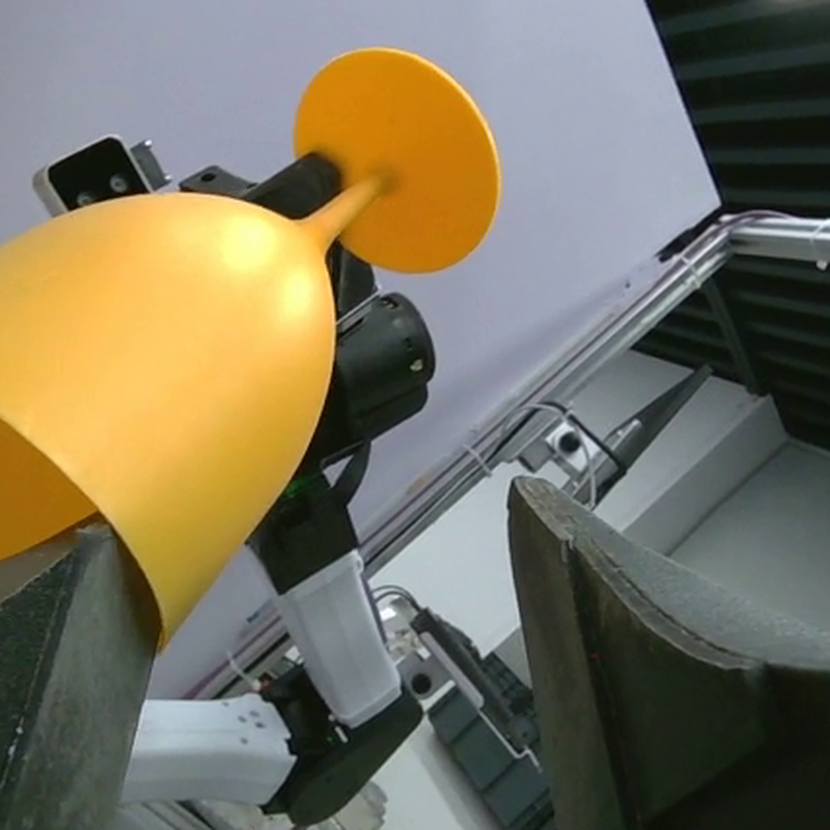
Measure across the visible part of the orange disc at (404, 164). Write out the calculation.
True size ≈ 7.2 cm
Edge pixels: (347, 55), (455, 261)
Size in pixels = √((455 - 347)² + (261 - 55)²) = 233 px
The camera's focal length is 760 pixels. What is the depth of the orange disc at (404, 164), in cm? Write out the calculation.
Depth = focal length × true size / size in pixels = 760 × 7.2 / 233 = 23.5 cm
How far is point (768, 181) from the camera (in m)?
2.394
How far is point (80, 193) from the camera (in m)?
0.349
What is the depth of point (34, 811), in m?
0.085
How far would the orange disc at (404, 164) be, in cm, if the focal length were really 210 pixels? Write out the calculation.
Depth = focal length × true size / size in pixels = 210 × 7.2 / 233 = 6.5 cm
